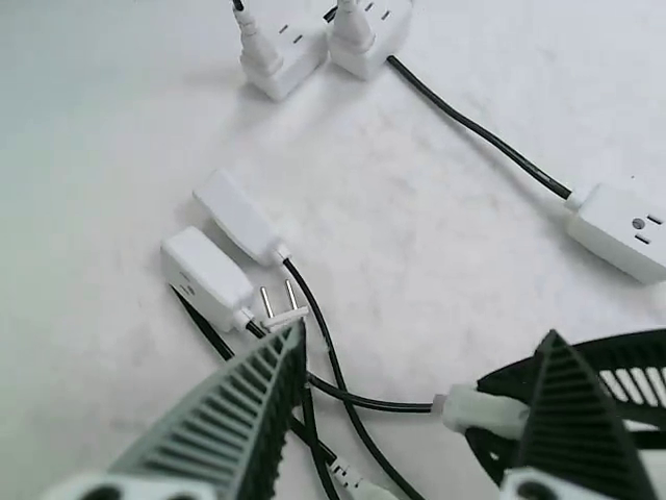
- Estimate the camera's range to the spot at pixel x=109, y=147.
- 10.0 inches from the camera.
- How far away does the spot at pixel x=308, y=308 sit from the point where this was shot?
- Roughly 8.7 inches from the viewpoint.
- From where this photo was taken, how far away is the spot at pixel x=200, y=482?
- I'd say 3.1 inches.
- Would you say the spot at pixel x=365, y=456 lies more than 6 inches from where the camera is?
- Yes
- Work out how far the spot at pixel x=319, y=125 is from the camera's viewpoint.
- I'd say 9.6 inches.
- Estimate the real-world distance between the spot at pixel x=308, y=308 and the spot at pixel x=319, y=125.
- Somewhere around 3.7 inches.
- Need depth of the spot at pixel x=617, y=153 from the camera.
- Maybe 9.0 inches.
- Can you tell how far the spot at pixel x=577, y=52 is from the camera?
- Roughly 9.4 inches.
